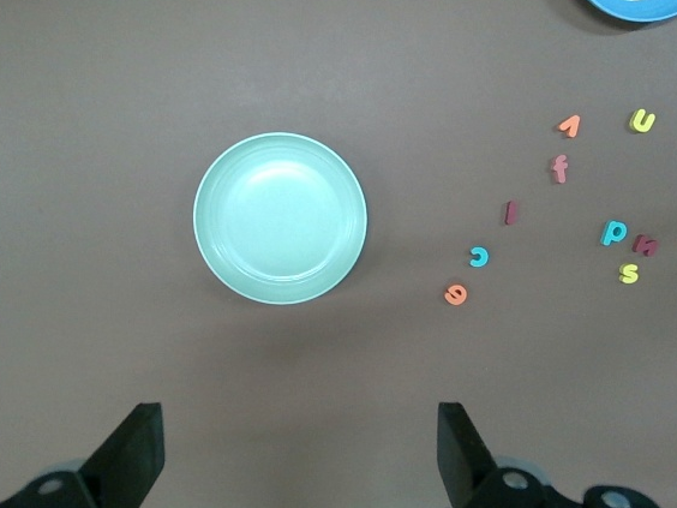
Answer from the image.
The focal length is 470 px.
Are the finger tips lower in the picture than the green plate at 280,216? yes
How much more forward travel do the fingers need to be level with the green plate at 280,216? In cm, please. 39.0 cm
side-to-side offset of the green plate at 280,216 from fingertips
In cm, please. 5.1 cm to the left
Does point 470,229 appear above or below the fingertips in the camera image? above
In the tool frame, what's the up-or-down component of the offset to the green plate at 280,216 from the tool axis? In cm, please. 5.2 cm up
